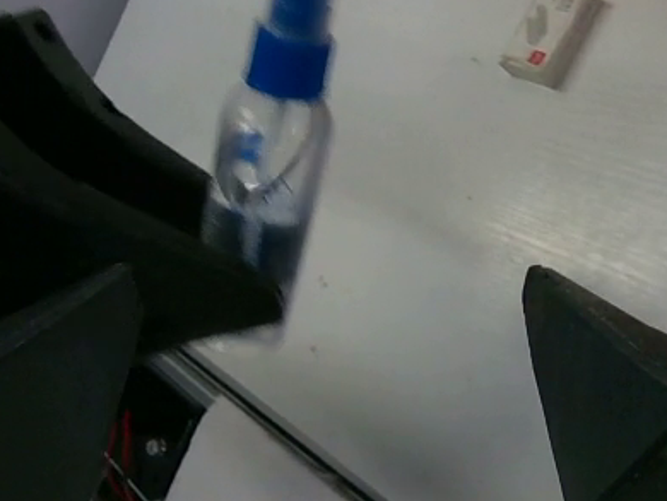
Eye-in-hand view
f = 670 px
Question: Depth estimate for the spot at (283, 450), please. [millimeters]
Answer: 401mm

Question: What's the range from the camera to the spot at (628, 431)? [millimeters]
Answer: 92mm

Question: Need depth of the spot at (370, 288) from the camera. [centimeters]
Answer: 39.1cm

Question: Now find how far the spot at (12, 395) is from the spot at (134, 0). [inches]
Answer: 25.4in

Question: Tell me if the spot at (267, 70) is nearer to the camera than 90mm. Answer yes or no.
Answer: no

